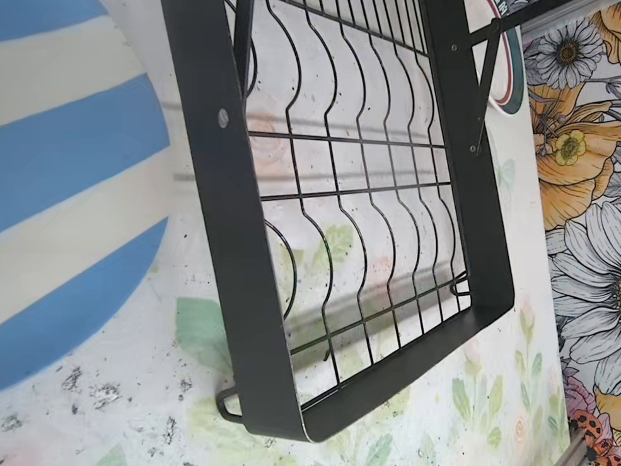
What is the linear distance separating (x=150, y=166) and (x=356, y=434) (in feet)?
0.732

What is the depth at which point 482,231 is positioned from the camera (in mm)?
407

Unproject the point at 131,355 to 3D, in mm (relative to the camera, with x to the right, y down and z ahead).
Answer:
(-85, 58, 237)

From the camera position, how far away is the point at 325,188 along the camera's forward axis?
0.333 m

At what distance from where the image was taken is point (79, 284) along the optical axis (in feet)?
0.731

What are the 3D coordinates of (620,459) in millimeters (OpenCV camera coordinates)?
(538, 372, 624)

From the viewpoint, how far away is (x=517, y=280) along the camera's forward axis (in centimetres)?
55.9

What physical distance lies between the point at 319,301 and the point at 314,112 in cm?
13.4

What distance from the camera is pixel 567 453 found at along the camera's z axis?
60.0 centimetres

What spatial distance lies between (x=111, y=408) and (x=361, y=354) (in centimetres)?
17.2

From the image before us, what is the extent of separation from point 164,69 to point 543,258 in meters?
0.612

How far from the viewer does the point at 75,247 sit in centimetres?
22.6

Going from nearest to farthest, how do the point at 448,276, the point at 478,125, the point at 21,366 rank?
the point at 21,366 < the point at 478,125 < the point at 448,276

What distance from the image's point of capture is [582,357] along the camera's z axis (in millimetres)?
680

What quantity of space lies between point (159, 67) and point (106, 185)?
7.5cm

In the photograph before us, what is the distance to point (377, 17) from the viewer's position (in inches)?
15.49

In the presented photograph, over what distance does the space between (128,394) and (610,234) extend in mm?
746

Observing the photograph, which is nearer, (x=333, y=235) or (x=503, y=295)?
(x=333, y=235)

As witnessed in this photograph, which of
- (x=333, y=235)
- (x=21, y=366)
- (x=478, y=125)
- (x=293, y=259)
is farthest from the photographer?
(x=478, y=125)

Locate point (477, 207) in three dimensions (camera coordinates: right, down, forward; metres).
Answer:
(0.171, -0.025, 0.409)

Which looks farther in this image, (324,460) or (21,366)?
(324,460)

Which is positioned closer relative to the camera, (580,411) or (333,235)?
(333,235)

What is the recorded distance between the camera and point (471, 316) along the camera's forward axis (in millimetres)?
380
